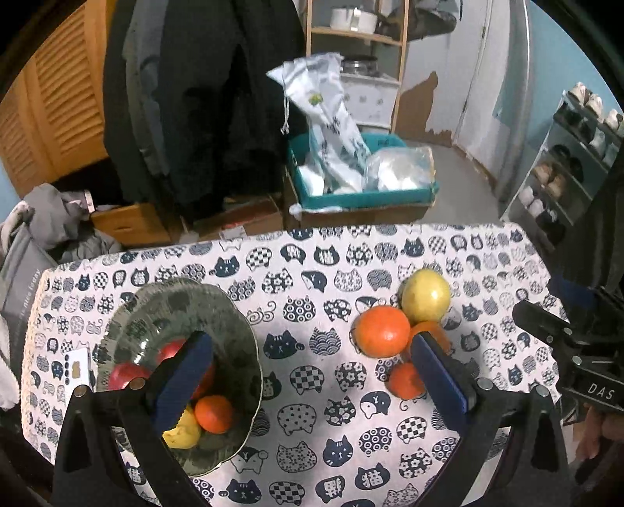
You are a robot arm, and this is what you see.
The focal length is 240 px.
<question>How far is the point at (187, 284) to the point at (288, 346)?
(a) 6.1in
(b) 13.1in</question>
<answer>a</answer>
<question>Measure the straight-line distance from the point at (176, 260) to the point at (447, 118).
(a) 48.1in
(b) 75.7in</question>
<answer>b</answer>
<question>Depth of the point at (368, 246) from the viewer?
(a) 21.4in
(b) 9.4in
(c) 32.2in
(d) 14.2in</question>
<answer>d</answer>
